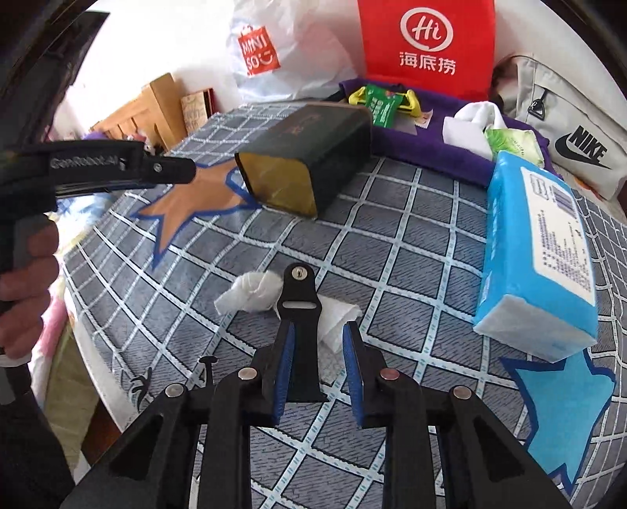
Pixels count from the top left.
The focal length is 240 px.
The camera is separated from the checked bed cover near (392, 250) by 17.7 cm.
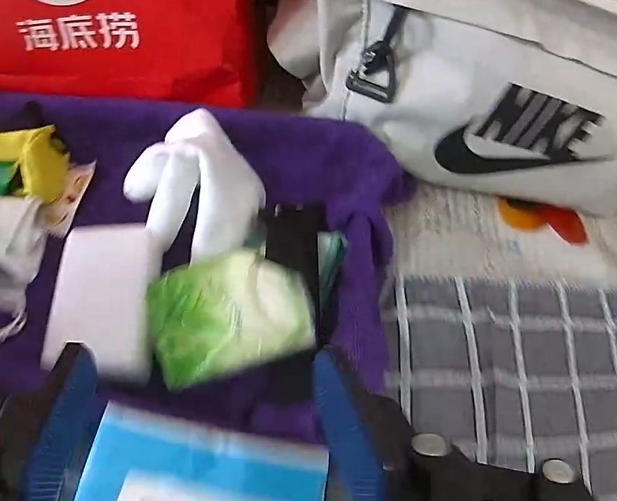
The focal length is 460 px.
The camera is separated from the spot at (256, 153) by 30.7 cm.
